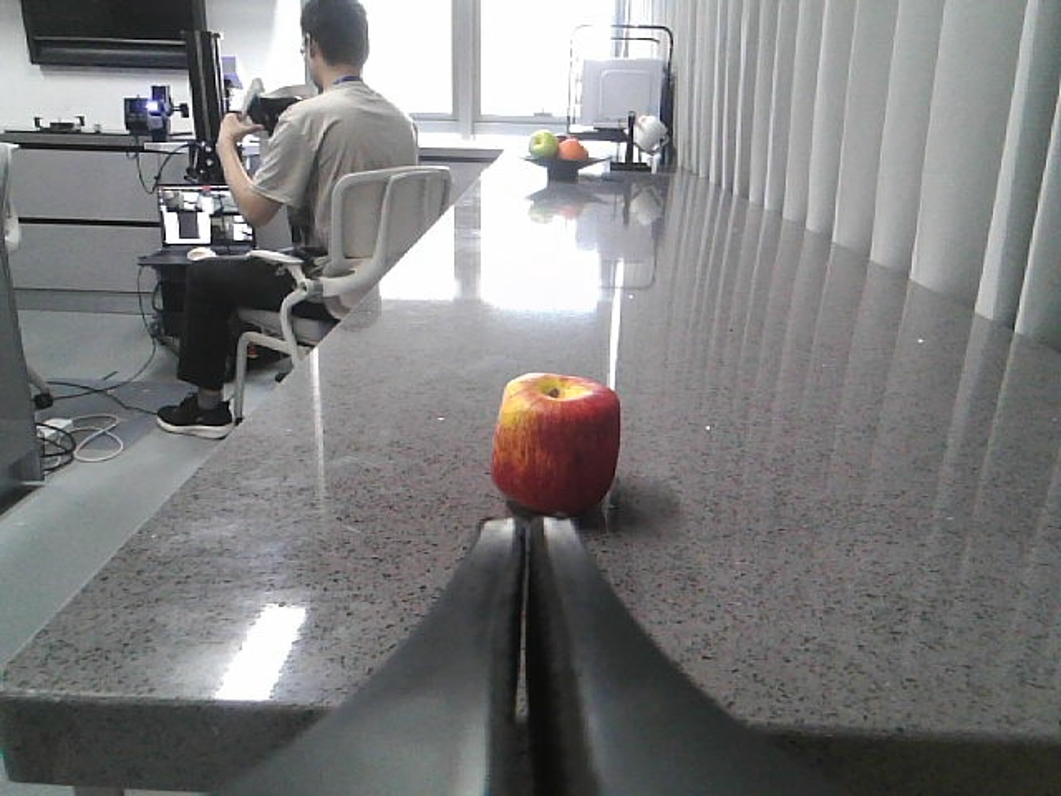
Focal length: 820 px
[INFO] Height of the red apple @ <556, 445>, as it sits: 6.5 cm
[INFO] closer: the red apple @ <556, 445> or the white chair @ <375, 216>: the red apple
